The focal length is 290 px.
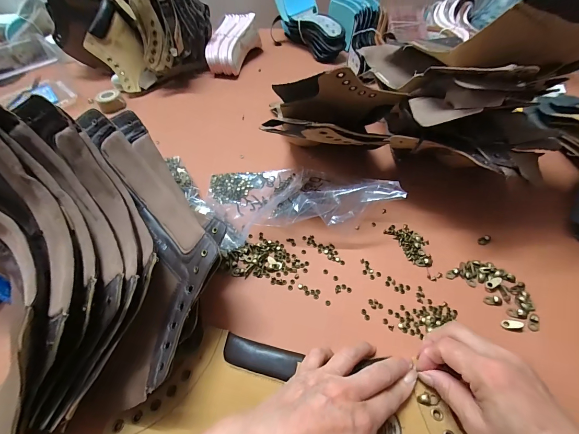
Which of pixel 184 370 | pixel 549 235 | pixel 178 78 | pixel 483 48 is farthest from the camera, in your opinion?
pixel 178 78

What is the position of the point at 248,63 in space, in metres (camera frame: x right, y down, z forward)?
(-0.097, -0.364, 0.702)

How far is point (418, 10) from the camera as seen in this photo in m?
0.657

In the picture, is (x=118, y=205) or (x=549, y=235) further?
(x=549, y=235)

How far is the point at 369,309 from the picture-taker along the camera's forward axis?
306mm

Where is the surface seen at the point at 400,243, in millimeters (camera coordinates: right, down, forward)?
(136, 33, 355)

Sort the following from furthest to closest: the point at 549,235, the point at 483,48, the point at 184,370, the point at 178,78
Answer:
the point at 178,78 → the point at 549,235 → the point at 483,48 → the point at 184,370

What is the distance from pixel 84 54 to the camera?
27.03 inches

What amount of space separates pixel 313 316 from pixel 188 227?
0.156 m

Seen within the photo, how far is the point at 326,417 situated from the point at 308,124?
0.263m

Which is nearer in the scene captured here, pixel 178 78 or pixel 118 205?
pixel 118 205

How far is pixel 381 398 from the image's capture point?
0.736ft

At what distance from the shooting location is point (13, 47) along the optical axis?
2.498ft

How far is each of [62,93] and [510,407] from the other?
2.943 ft

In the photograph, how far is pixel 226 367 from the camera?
27.3cm

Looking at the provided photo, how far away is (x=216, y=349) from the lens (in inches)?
11.15

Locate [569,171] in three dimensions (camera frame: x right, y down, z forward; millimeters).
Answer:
(400, -65, 410)

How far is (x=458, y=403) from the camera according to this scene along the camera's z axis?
0.219 m

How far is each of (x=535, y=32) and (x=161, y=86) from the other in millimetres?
643

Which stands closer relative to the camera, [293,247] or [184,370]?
[184,370]

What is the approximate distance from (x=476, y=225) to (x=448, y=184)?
69 millimetres

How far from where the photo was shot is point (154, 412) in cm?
25.6

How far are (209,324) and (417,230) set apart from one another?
268 millimetres
